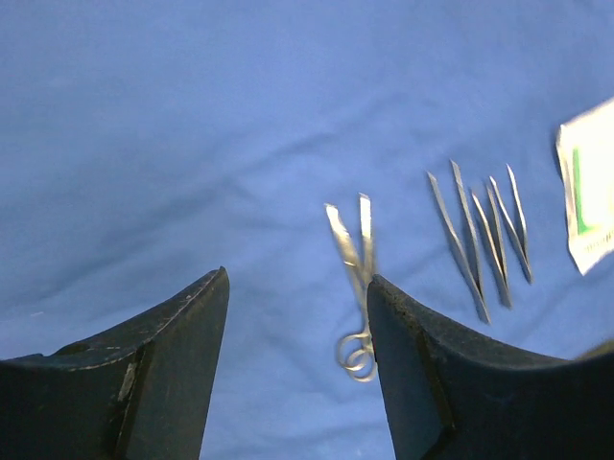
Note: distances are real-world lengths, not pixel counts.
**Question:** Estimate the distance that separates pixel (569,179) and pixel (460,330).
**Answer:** 26.7 cm

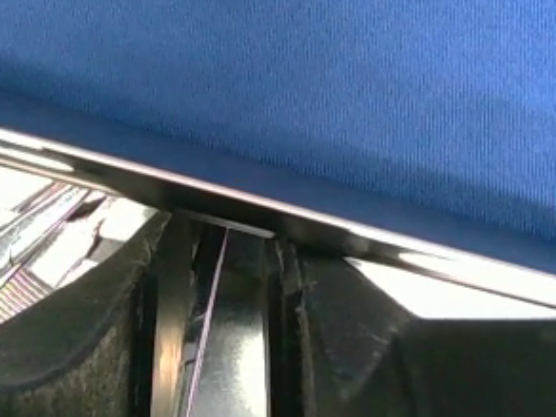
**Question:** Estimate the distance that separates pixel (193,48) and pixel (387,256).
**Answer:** 5.6 cm

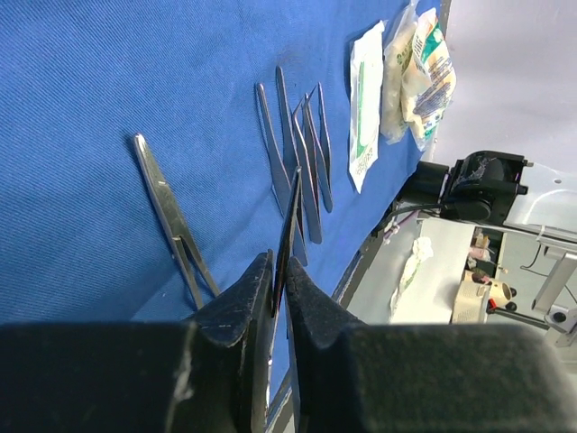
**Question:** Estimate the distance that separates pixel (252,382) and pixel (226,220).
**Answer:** 10.1 cm

